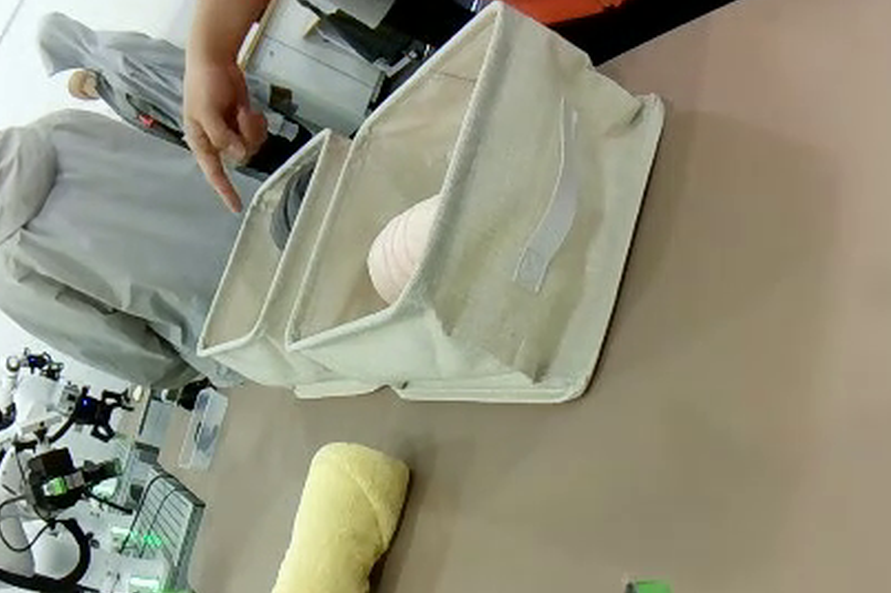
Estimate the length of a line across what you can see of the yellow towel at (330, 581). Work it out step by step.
True span ≈ 6.9 cm
Edges: (282, 567), (367, 592)
Apparent span = √((367 − 282)² + (592 − 567)²) = 89 px
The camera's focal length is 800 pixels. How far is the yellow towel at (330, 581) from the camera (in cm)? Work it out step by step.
Distance from the camera = focal length × true span / apparent span = 800 × 6.9 / 89 = 62.0 cm
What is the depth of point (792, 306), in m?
0.353
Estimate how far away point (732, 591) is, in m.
0.336
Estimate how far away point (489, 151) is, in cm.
42.9
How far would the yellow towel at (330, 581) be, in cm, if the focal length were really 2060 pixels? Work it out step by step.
Distance from the camera = focal length × true span / apparent span = 2060 × 6.9 / 89 = 159.7 cm
